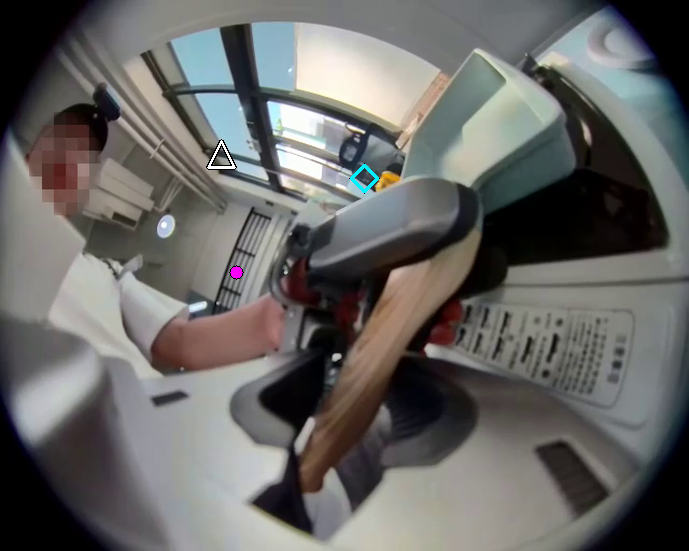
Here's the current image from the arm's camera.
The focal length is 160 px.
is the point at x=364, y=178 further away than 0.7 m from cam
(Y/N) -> Y
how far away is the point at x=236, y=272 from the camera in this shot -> about 4.51 m
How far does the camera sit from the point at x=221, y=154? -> about 2.54 m
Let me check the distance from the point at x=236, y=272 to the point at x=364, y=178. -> about 4.98 m
